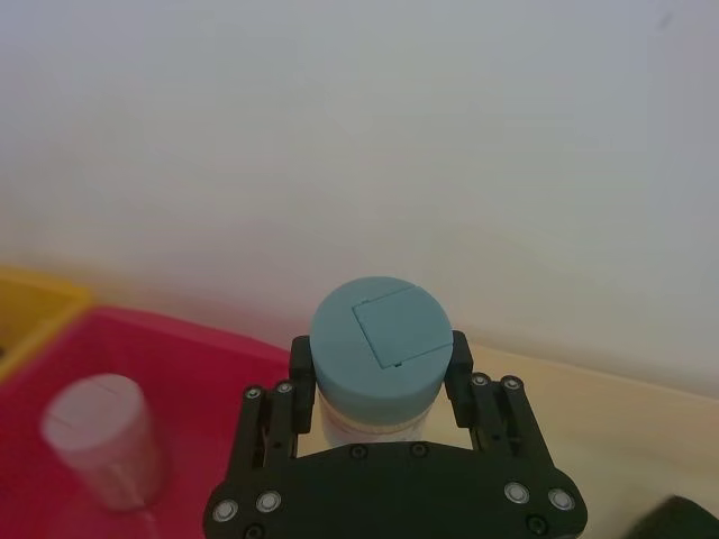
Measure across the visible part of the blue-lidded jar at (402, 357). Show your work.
Physical span ≈ 4.6 cm
Endpoints: (315, 364), (450, 354)
Span in the image = √((450 − 315)² + (364 − 354)²) = 135 px
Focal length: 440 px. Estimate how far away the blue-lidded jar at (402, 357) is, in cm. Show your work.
Depth = focal length × physical span ÷ span in the image = 440 × 4.6 ÷ 135 = 15.0 cm
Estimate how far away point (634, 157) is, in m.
0.23
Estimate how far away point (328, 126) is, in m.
0.26
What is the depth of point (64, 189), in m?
0.35
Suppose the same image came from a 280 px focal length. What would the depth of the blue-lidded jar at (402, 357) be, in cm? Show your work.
Depth = focal length × physical span ÷ span in the image = 280 × 4.6 ÷ 135 = 9.5 cm
